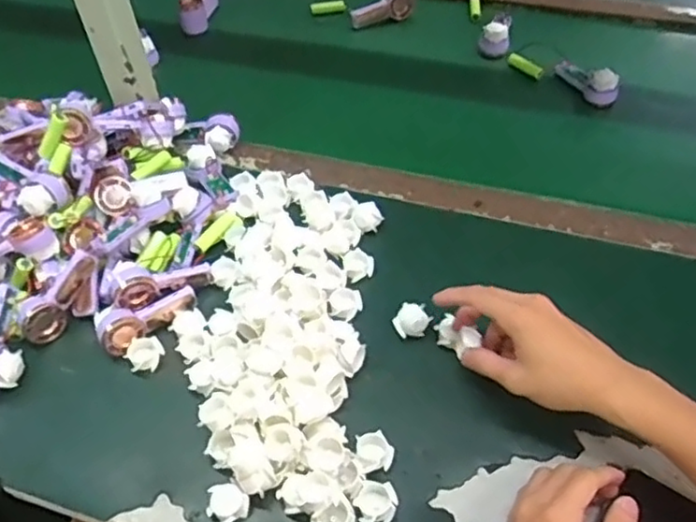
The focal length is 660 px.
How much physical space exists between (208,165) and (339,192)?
146mm

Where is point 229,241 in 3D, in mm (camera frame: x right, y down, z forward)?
(-120, -19, 664)

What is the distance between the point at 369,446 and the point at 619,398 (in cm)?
19.4

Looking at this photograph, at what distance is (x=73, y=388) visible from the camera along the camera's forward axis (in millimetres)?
585

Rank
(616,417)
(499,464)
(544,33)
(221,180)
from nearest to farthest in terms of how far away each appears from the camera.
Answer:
(616,417), (499,464), (221,180), (544,33)

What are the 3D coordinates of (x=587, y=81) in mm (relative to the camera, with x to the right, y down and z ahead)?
(301, -225, 823)

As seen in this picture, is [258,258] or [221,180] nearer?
[258,258]

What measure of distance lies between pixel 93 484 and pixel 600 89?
0.713 meters

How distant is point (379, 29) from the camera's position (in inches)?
37.64

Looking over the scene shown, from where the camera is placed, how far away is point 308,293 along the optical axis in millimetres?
594

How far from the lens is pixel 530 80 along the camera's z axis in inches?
34.40

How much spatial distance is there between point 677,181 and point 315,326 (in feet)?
1.736

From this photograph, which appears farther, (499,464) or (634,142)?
(634,142)

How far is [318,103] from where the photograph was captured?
1.009m

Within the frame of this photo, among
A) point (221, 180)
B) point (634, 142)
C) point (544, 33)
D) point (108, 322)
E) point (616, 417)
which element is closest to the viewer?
point (616, 417)

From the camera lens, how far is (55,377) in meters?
0.593

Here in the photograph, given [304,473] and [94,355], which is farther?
[94,355]

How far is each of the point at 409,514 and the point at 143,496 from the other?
21.0 centimetres

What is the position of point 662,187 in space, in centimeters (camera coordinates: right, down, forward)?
(39.5, -9.2, 82.2)

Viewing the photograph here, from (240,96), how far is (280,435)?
65.6cm

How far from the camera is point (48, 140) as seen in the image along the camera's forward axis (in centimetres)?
62.6

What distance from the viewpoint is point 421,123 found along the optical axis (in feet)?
3.142

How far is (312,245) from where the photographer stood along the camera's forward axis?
65.4cm
